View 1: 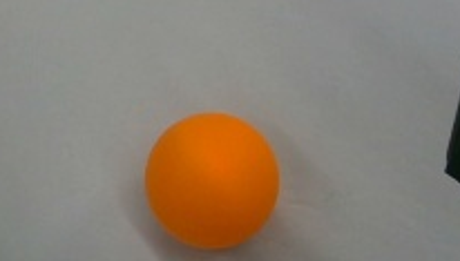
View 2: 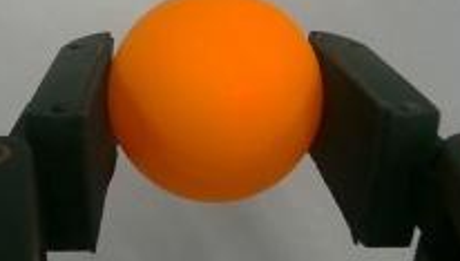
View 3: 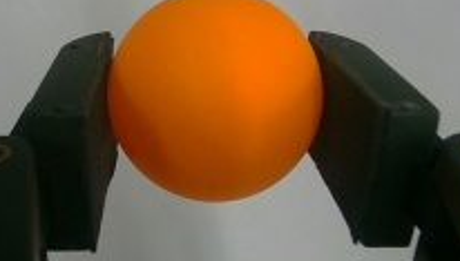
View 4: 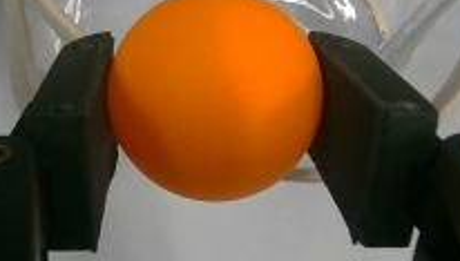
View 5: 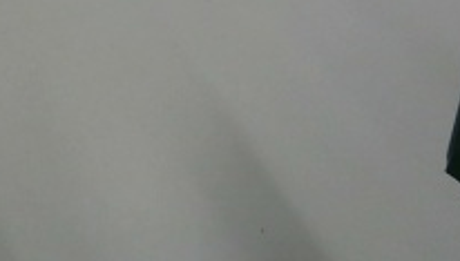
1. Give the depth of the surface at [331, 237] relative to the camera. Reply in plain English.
From the lens, the surface at [331, 237] is about 16.8 centimeters away.
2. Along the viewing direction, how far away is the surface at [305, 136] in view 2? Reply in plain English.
The surface at [305, 136] in view 2 lies at roughly 9.6 centimeters from the camera.
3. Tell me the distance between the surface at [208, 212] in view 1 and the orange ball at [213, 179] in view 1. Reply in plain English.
Measured point to point, the surface at [208, 212] in view 1 and the orange ball at [213, 179] in view 1 are 0.9 centimeters apart.
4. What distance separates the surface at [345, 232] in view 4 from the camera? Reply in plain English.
The surface at [345, 232] in view 4 appears at a camera distance of 32.5 centimeters.
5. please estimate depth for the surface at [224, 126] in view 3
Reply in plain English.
The surface at [224, 126] in view 3 sits 8.7 centimeters from the camera.
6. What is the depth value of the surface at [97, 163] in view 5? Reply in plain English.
The camera is separated from the surface at [97, 163] in view 5 by 17.9 centimeters.
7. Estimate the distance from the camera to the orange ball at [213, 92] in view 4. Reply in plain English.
The distance from the camera to the orange ball at [213, 92] in view 4 comes out to 8.7 centimeters.
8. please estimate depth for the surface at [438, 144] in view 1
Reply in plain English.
The z-distance from the camera to the surface at [438, 144] in view 1 is 17.8 centimeters.
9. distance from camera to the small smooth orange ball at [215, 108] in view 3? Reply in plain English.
The small smooth orange ball at [215, 108] in view 3 is at a depth of 8.6 centimeters.
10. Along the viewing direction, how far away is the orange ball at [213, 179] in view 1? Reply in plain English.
Relative to the camera, the orange ball at [213, 179] in view 1 sits at a depth of 13.5 centimeters.
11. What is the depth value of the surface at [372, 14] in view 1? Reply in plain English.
The surface at [372, 14] in view 1 lies at roughly 20.0 centimeters from the camera.
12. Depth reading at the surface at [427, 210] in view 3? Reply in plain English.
From the look of it, the surface at [427, 210] in view 3 is 8.1 centimeters from the camera.
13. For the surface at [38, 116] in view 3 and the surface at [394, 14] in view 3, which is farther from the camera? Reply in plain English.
Comparing how far the surface at [38, 116] in view 3 and the surface at [394, 14] in view 3 are from the camera, the farther is the surface at [394, 14] in view 3.
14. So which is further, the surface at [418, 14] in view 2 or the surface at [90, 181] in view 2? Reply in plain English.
Out of the surface at [418, 14] in view 2 and the surface at [90, 181] in view 2, the one further from the camera is the surface at [418, 14] in view 2.
